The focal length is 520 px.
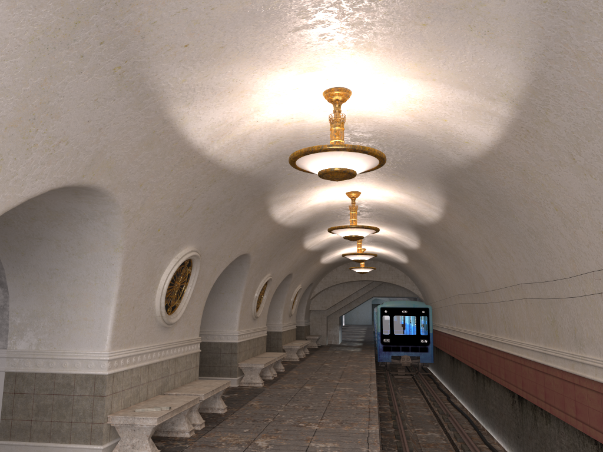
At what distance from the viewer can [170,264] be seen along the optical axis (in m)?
7.33

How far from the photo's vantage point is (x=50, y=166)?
13.7 ft

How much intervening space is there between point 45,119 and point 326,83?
2.67 meters

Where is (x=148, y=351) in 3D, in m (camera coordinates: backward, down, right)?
(-7.11, 1.71, -2.09)

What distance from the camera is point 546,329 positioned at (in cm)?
755

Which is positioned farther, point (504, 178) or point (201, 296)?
point (201, 296)

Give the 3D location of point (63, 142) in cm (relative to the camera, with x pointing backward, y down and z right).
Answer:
(-411, -66, -188)

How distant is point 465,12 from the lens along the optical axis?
12.2ft

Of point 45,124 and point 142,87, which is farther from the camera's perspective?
point 142,87

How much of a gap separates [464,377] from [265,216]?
894 centimetres

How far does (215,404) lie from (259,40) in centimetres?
649

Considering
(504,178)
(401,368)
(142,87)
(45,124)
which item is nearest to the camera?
(45,124)

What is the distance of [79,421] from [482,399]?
32.3ft

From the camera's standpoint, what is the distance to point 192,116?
16.8 feet

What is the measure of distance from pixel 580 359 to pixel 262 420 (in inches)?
183

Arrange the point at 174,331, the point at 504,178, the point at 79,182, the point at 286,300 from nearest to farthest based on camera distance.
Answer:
the point at 79,182 < the point at 504,178 < the point at 174,331 < the point at 286,300

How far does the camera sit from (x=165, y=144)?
527 centimetres

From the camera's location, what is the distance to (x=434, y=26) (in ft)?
13.2

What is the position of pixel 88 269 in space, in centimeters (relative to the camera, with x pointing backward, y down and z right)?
(-610, 51, -249)

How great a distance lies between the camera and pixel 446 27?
398 centimetres

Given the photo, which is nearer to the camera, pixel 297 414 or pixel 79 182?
pixel 79 182

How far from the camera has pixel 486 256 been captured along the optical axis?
9.54 meters

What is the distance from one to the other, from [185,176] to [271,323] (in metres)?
12.4
